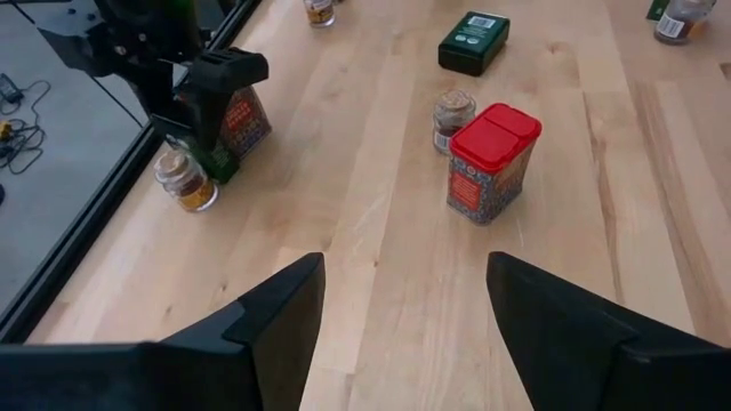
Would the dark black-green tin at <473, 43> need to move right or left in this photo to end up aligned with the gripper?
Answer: left
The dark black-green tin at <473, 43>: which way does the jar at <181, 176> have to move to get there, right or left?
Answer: right
